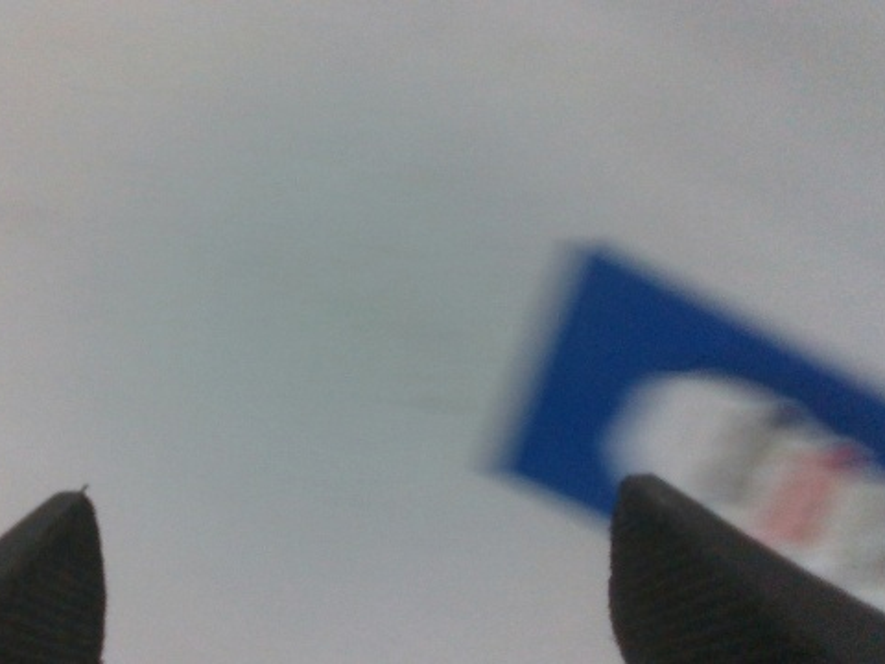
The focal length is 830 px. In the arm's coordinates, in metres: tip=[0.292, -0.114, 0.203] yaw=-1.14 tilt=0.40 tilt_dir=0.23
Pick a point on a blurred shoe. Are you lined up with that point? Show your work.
Blurred shoe: at (773, 462)
Spot straight below the gripper: (308, 421)
Offset right in the image ≈ 0.172 m
Offset up in the image ≈ -0.024 m
Image right, in the arm's axes = (cos(yaw), sin(yaw)) = (cos(-1.14), sin(-1.14)) = (0.418, -0.909)
Image up, in the arm's axes = (-sin(yaw), cos(yaw)) = (0.909, 0.418)
Move = offset right * image right + offset up * image up = 0.172 * (0.418, -0.909) + (-0.024) * (0.909, 0.418) = (0.050, -0.166) m
New position = tip + move = (0.292, -0.114) + (0.050, -0.166) = (0.342, -0.280) m
Length of the move = sqrt(0.050^2 + (-0.166)^2) = 0.173 m
Lined up (within 0.02 m)? 0.173 >= 0.02, so no
